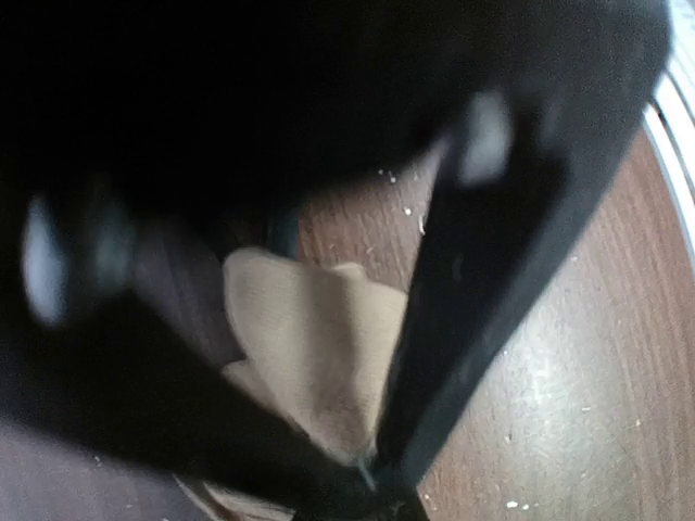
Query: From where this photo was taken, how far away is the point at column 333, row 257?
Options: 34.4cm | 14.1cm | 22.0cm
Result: 14.1cm
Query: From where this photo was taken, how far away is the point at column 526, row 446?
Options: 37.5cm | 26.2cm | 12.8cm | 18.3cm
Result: 12.8cm
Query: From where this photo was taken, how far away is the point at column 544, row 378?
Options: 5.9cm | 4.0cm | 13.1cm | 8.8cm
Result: 13.1cm
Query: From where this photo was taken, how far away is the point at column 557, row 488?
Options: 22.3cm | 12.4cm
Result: 12.4cm
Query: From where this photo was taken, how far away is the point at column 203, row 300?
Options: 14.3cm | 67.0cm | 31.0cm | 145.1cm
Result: 14.3cm
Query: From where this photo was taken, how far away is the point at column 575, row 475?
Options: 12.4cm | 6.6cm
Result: 12.4cm
